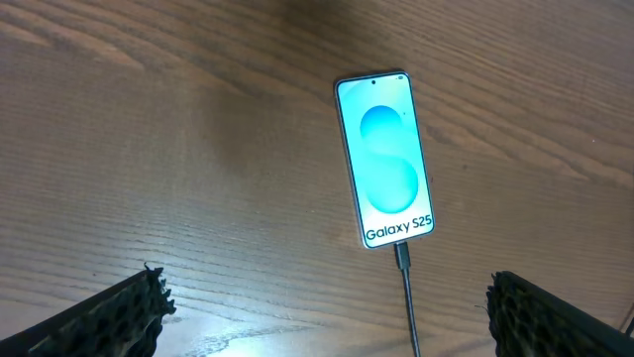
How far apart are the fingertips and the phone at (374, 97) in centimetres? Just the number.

21.2

